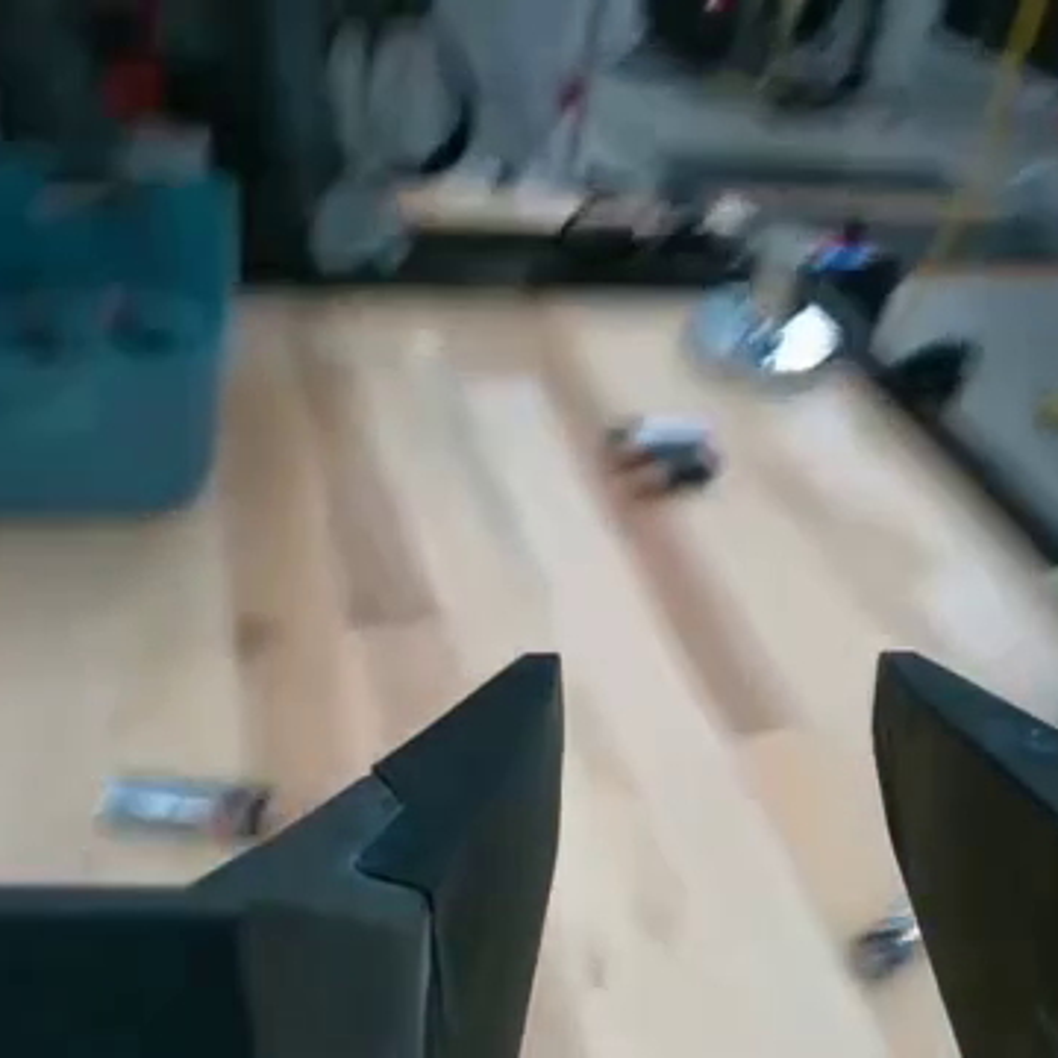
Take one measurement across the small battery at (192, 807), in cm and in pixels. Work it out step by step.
Real size ≈ 5.0 cm
Opposite edges: (104, 800), (265, 813)
Apparent size = √((265 − 104)² + (813 − 800)²) = 162 px
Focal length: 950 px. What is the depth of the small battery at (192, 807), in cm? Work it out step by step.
Depth = focal length × real size / apparent size = 950 × 5.0 / 162 = 29.3 cm
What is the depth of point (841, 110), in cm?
467.1
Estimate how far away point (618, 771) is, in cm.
35.4
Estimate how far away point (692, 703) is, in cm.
38.7
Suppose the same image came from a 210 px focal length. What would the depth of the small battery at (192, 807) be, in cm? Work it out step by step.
Depth = focal length × real size / apparent size = 210 × 5.0 / 162 = 6.5 cm
